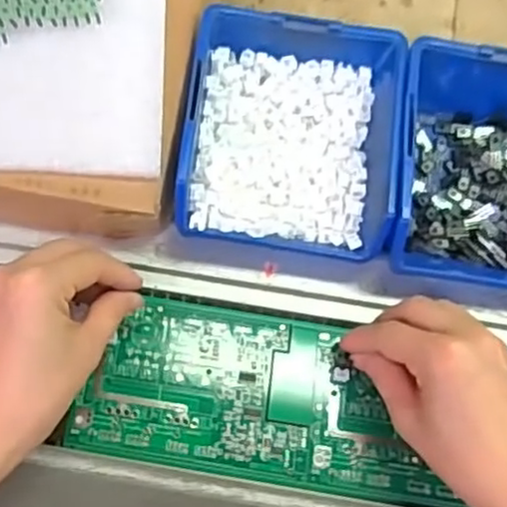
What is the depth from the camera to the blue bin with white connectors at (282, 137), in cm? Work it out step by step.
Edge pixels: (309, 17), (275, 250)
Actual size across the line of sight ≈ 13.4 cm
Size in the image = √((309 − 275)² + (250 − 17)²) = 235 px
Focal length ≈ 680 px
Distance = focal length × actual size ÷ size in the image = 680 × 13.4 ÷ 235 = 38.8 cm
